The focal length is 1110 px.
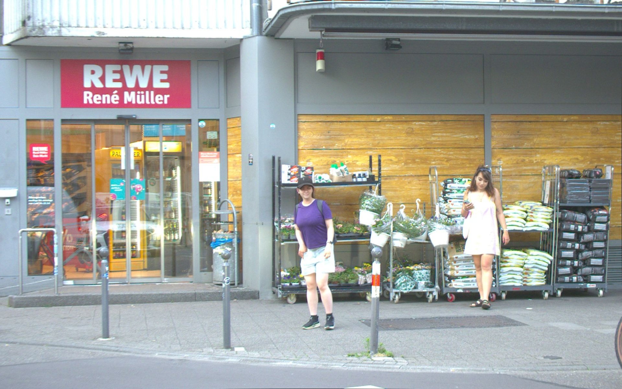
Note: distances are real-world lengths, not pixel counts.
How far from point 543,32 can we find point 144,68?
553 centimetres

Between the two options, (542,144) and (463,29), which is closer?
(463,29)

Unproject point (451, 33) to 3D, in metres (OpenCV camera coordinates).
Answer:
(1.72, -1.89, 13.42)

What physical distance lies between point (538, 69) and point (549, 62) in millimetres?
188

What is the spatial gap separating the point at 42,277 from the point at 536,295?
6.77 metres

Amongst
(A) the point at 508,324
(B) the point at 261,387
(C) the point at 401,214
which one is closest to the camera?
(B) the point at 261,387

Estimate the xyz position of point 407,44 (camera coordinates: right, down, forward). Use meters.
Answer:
(1.32, -1.93, 14.82)

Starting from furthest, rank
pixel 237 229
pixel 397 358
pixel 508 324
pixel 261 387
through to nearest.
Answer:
pixel 237 229
pixel 508 324
pixel 397 358
pixel 261 387

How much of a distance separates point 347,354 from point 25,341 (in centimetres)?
367

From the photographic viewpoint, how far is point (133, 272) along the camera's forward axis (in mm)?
15645

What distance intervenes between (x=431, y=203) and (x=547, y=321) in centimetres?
324

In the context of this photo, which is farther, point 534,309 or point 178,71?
point 178,71

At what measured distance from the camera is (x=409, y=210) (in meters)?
15.0

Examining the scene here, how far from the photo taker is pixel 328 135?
14861 mm

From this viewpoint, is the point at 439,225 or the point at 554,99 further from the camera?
the point at 554,99

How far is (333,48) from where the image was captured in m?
14.9

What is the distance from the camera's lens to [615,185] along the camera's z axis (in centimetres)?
1444

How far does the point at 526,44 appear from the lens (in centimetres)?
1527

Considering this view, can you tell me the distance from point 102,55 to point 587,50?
22.1ft

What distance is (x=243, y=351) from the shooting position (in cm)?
1047

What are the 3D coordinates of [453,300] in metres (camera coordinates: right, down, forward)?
(1.88, 1.43, 14.50)

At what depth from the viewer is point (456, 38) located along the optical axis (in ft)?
44.1

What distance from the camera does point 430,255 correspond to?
15039mm
